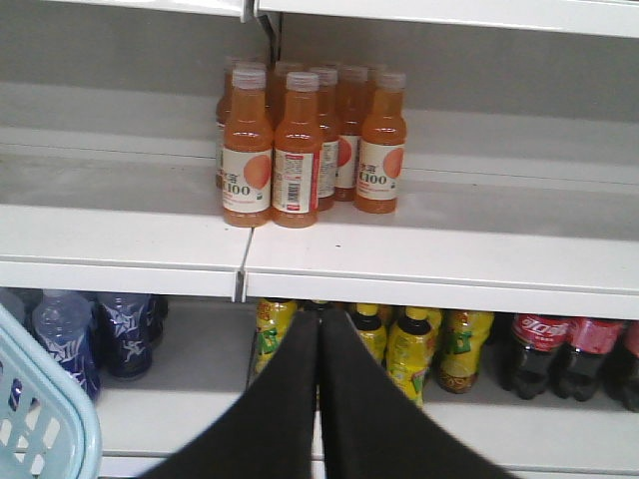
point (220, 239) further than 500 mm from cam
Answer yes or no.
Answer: Yes
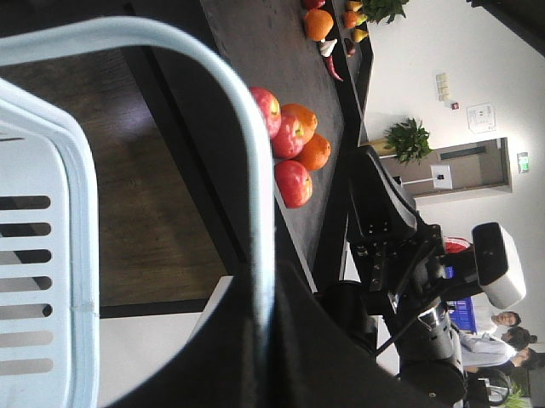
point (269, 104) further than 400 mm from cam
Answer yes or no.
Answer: Yes
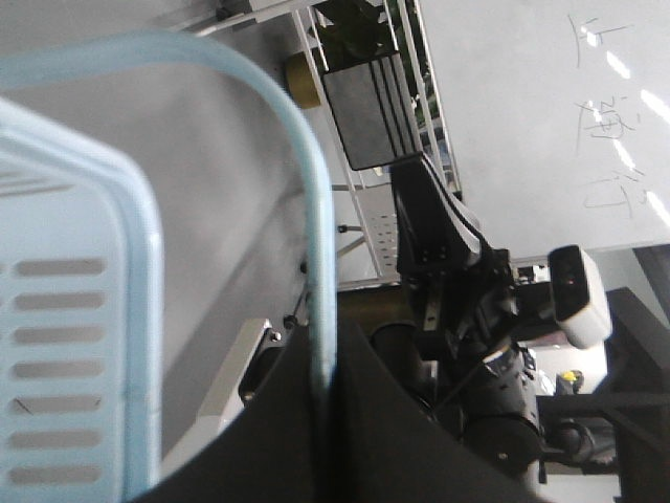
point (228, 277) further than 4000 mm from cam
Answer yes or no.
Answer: No
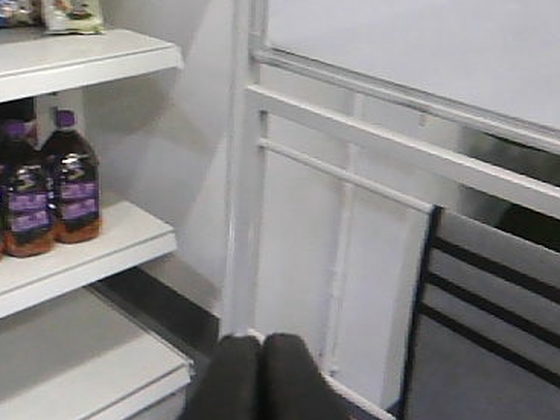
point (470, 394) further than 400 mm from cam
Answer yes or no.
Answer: Yes
